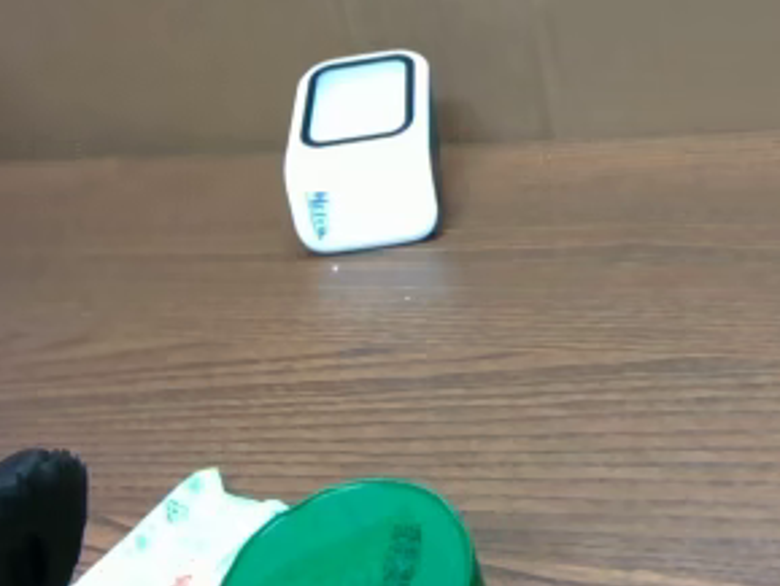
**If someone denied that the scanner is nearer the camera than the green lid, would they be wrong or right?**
right

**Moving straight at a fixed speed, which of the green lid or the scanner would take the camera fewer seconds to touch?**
the green lid

